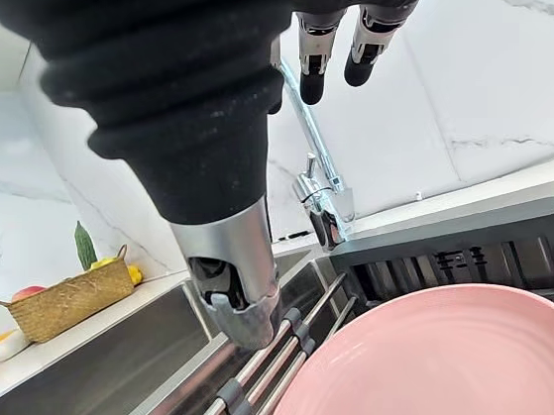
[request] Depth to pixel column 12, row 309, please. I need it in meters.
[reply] 0.604 m
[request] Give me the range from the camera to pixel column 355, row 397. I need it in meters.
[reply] 0.221 m
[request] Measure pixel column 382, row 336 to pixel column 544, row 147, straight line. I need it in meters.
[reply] 0.289 m
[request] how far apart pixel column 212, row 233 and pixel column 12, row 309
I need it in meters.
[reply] 0.804 m
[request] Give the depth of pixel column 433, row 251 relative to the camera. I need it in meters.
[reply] 0.313 m
